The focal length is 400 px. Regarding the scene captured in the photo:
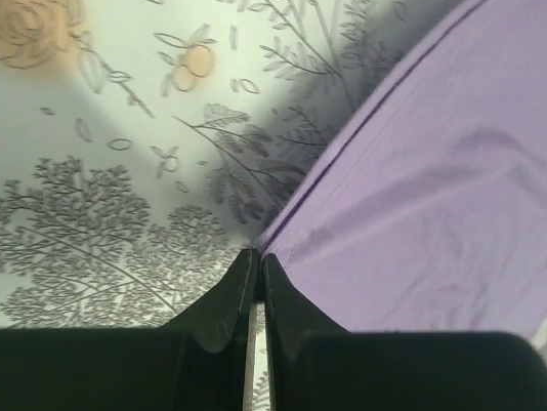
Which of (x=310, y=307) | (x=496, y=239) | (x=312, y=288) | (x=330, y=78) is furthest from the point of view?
(x=496, y=239)

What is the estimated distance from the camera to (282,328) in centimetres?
7.8

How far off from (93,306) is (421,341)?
148mm

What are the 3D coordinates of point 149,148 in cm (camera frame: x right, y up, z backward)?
(-4.2, 1.9, -13.6)

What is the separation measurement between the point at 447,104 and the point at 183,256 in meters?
0.158

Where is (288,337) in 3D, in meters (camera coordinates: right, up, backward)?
(0.003, -0.024, -0.072)

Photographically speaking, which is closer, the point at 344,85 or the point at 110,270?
the point at 110,270

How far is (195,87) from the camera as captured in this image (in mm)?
135

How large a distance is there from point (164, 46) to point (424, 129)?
14.7 centimetres

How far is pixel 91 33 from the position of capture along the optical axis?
0.360 feet

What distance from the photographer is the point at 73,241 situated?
0.444 ft

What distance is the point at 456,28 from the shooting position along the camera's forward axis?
19.5cm

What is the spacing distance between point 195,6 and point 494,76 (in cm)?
18.4

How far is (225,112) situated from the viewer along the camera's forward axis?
0.479 ft

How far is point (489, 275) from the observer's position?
307mm

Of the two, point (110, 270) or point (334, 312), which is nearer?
point (110, 270)

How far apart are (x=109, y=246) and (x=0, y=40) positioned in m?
0.073

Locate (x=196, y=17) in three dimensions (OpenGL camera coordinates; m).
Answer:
(-0.024, 0.058, -0.124)

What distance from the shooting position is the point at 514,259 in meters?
0.319

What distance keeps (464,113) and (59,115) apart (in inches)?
8.07

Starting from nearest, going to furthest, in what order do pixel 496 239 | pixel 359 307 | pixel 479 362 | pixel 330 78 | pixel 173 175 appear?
pixel 479 362 < pixel 173 175 < pixel 330 78 < pixel 359 307 < pixel 496 239

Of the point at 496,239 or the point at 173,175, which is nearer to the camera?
the point at 173,175

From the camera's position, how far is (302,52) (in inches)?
6.01
